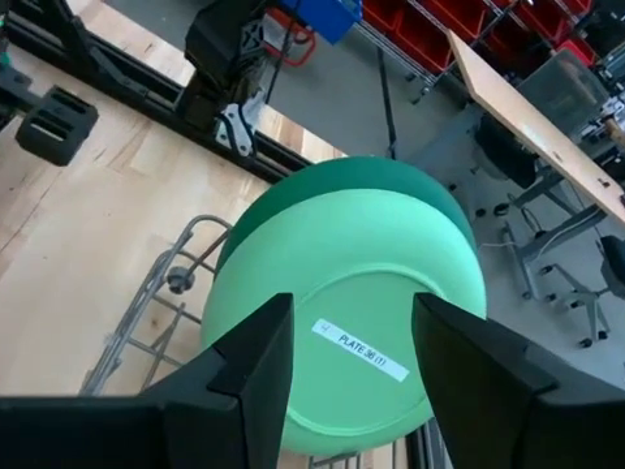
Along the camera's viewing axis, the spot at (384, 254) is 24.2 cm out.
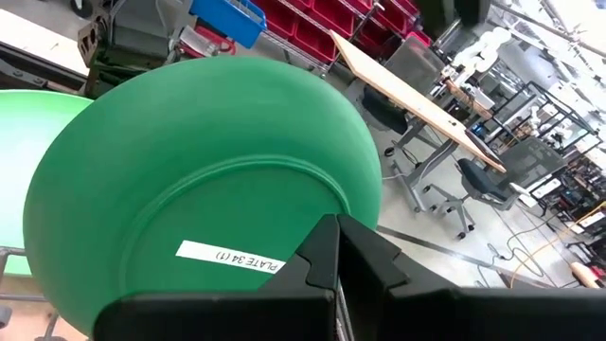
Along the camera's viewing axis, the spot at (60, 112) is 38.7 cm out.
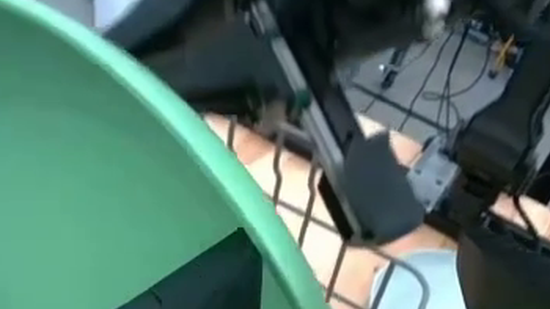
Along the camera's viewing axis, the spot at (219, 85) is 17.1 cm out.
